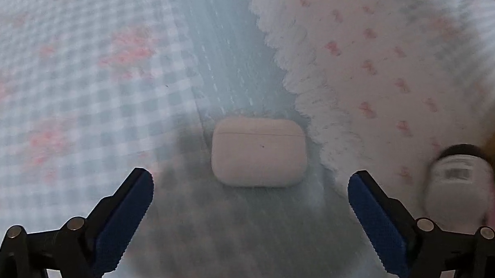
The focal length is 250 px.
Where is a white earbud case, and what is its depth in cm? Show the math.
Location: (258, 152)
Opposite edges: (211, 150), (307, 154)
Apparent size = √((307 - 211)² + (154 - 150)²) = 96 px
Physical size ≈ 5.9 cm
Depth = focal length · physical size / apparent size = 250 · 5.9 / 96 = 15.4 cm
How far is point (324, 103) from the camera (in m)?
0.18
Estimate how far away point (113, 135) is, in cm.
15.1
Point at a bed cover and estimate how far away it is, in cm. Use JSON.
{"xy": [88, 98], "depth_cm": 16.2}
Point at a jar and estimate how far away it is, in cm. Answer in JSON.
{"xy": [458, 188], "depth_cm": 11.9}
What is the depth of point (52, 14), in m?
0.20
